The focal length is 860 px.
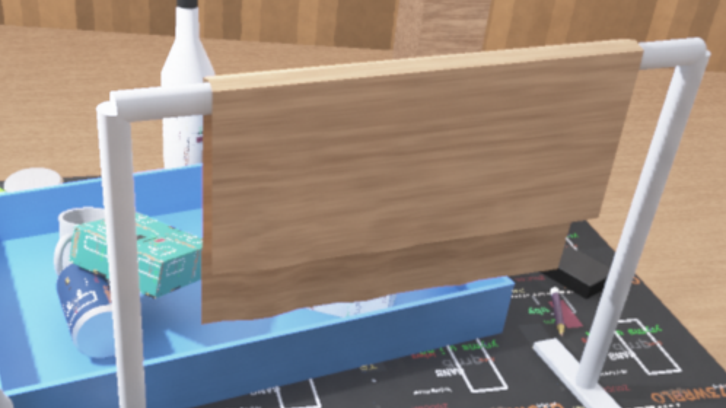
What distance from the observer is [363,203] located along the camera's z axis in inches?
28.57

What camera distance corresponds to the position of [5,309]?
101.7 centimetres

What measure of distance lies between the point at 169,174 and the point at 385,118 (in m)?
0.598

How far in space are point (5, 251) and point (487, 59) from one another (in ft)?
2.402

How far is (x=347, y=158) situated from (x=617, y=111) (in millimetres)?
252

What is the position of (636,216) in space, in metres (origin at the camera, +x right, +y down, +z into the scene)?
(0.266, 0.013, 0.887)

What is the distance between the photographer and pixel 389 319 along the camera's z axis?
0.987m

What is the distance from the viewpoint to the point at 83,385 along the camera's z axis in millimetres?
832

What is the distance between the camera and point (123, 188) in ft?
2.071

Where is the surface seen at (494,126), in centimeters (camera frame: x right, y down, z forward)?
(10.8, -6.4, 74.1)

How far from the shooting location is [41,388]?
31.89 inches

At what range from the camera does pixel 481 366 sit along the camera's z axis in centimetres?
103.0

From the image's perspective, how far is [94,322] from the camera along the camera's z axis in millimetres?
927

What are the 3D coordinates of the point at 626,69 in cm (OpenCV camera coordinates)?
(21.9, -11.2, 77.0)

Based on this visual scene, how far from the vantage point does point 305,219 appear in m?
0.708
